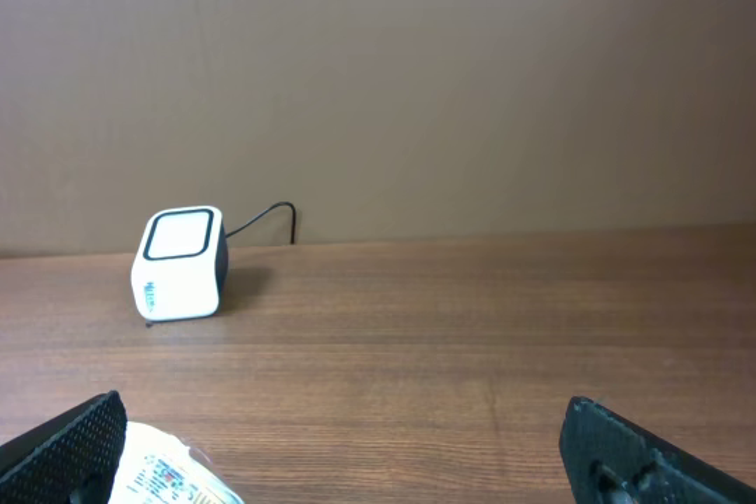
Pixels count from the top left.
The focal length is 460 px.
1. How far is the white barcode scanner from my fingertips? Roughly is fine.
413 millimeters.
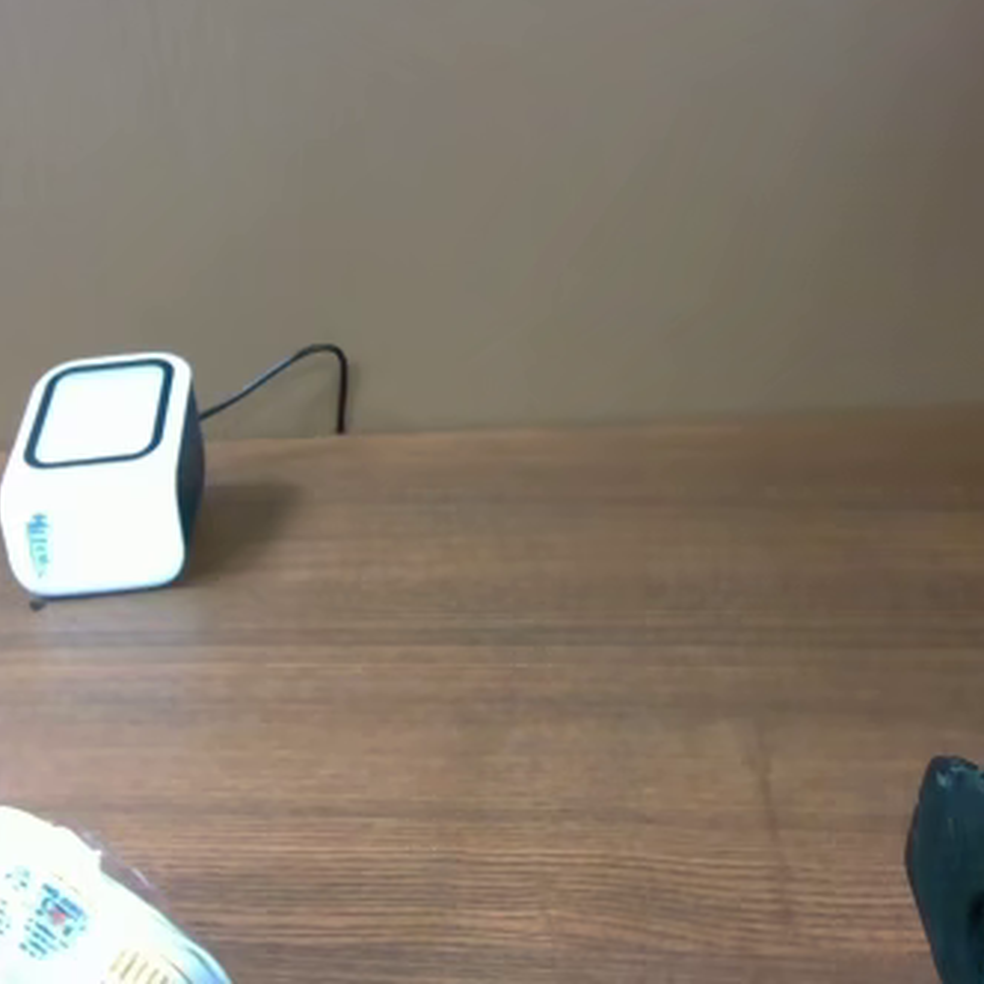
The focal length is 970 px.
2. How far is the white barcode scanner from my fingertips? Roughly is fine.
414 millimeters.
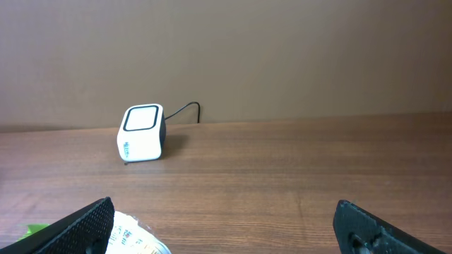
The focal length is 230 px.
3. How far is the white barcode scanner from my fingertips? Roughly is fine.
414 millimeters.
